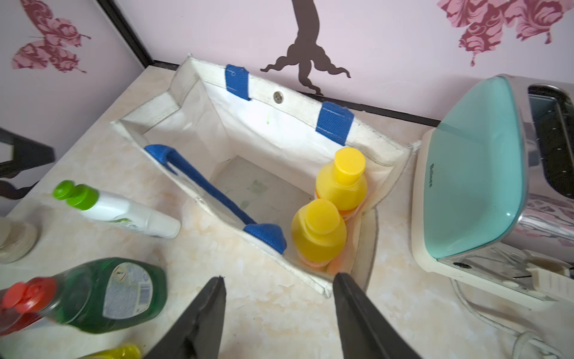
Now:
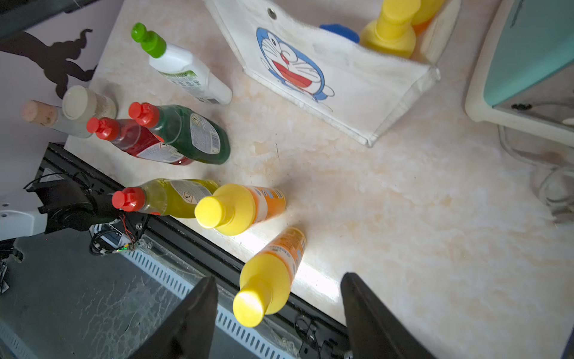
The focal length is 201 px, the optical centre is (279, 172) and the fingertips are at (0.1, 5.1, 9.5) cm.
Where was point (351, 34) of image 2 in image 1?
[277, 239]
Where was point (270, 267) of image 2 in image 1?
out of view
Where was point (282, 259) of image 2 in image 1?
out of view
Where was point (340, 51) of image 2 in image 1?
[268, 250]
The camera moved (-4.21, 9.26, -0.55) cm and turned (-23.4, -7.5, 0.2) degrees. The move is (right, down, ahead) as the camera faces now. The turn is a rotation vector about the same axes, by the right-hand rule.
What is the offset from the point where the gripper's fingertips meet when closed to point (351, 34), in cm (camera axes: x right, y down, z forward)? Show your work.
Match in image 1: (277, 239)
Lens distortion: small, but non-square pixels can throw off triangulation
Estimated depth ≈ 17.7 cm
Right of the camera ≈ 6.3 cm
Down from the camera ≈ -11.4 cm
From the fingertips = (right, down, depth) − fingertips = (6.3, -11.4, 17.7) − (0.1, 5.1, 9.5) = (6.2, -16.5, 8.2) cm
Between the fingers? no
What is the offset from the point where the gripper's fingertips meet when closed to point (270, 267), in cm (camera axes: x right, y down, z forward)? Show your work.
Match in image 1: out of view, so can't triangulate
Estimated depth ≈ 20.3 cm
Right of the camera ≈ -0.9 cm
Down from the camera ≈ 8.9 cm
From the fingertips = (right, down, depth) − fingertips = (-0.9, 8.9, 20.3) − (0.1, 5.1, 9.5) = (-1.0, 3.8, 10.8) cm
Between the fingers? no
